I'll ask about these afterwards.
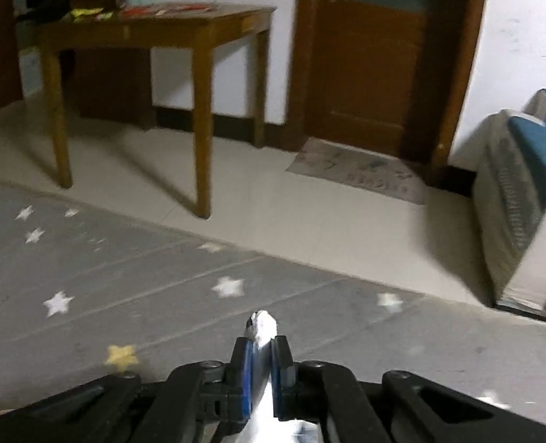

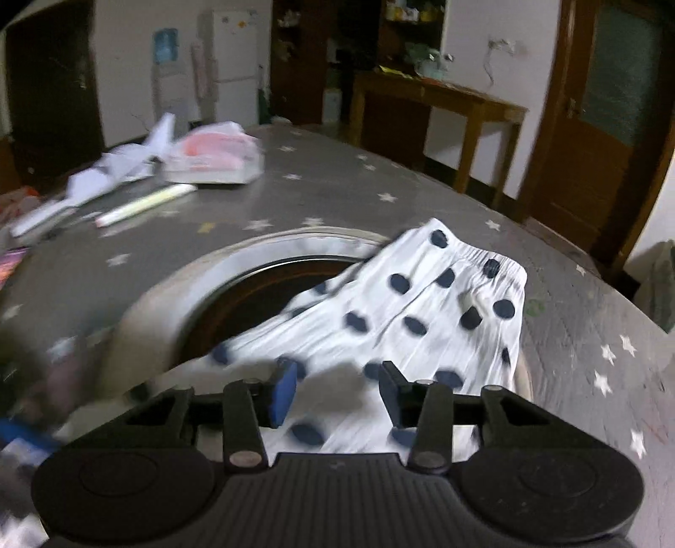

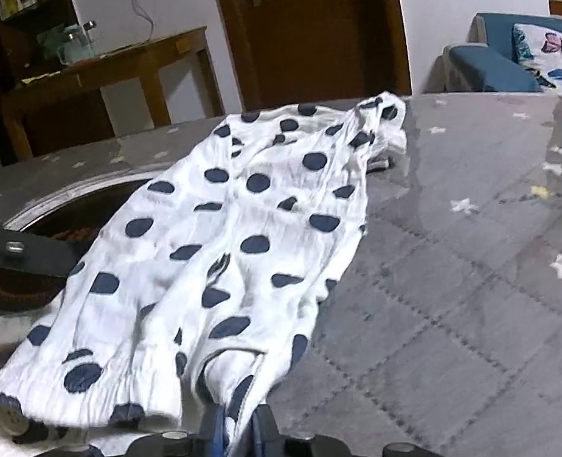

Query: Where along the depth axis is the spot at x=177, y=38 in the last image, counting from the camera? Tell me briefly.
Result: Somewhere near 1.77m.
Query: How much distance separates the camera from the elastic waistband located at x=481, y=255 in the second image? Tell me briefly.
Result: Estimated at 0.27m.
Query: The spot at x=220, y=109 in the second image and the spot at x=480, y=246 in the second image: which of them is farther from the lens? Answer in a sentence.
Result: I think the spot at x=220, y=109 in the second image.
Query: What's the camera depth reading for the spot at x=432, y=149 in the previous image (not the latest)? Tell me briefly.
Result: Maybe 2.07m.
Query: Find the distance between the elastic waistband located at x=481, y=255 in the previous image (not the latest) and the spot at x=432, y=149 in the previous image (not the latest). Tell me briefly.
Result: Roughly 2.15m.
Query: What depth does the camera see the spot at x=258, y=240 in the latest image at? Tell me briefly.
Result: 0.28m.
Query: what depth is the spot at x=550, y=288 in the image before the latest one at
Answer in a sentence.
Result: I'd say 0.29m.
